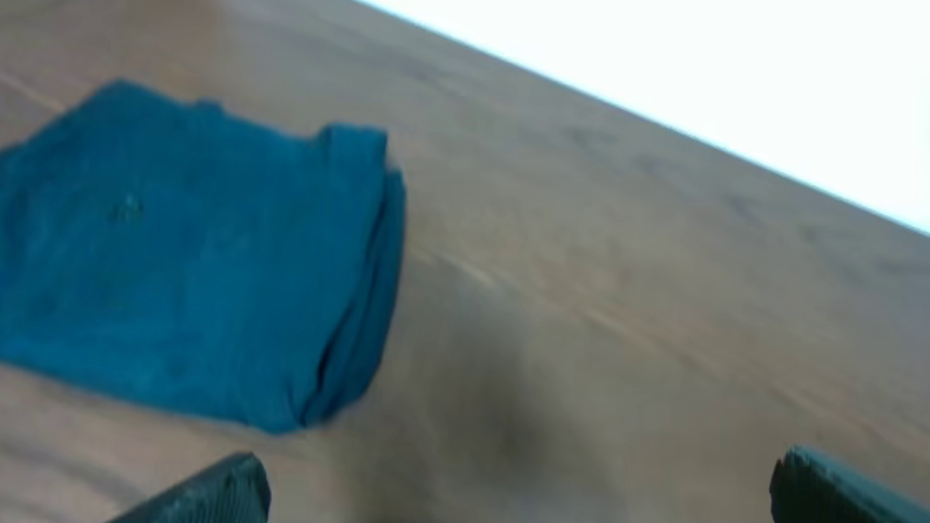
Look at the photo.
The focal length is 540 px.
### Robot, how far forward along the tool axis is the blue cloth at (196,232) from your fingertips? No need to be exact.
280mm

### how much to nudge the hand left or right for the blue cloth
No need to be exact.
228mm left

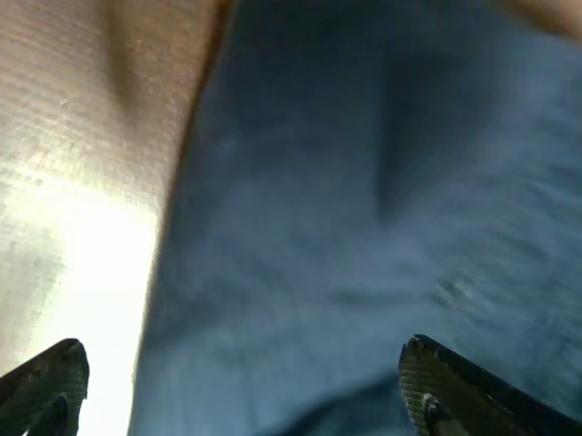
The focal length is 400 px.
### Robot, how far forward along the tool axis is the blue cloth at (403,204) from your fingertips? No need to be exact.
92mm

### how much to nudge the hand left or right for the blue cloth
No need to be exact.
72mm right

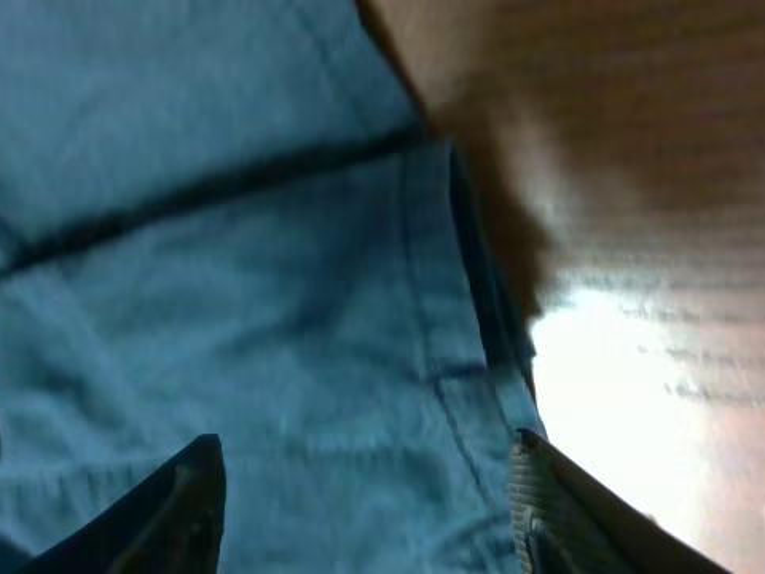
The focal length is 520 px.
### Robot, how far forward along the tool axis is the blue cloth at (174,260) from your fingertips? No need to be exact.
58mm

### how much to nudge the hand left or right for the blue cloth
No need to be exact.
52mm left

